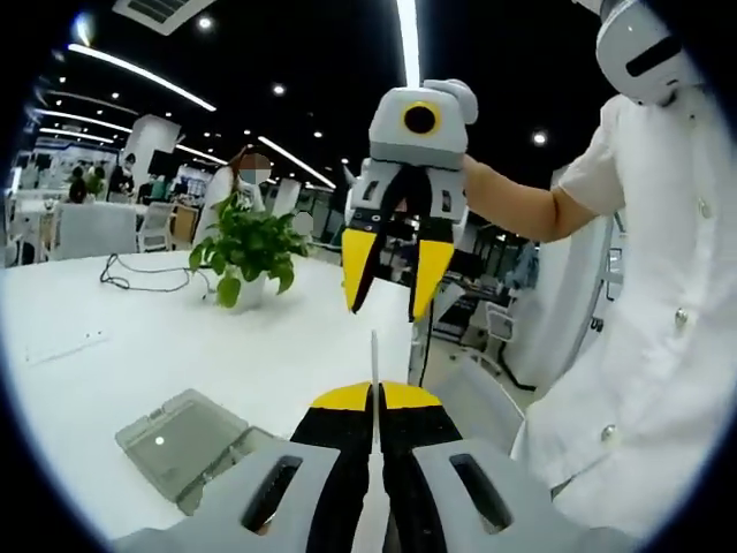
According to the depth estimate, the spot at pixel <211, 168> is 4291 millimetres from the camera.
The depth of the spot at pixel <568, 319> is 1724 millimetres.
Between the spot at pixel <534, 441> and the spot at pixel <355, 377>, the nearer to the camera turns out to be the spot at pixel <534, 441>.
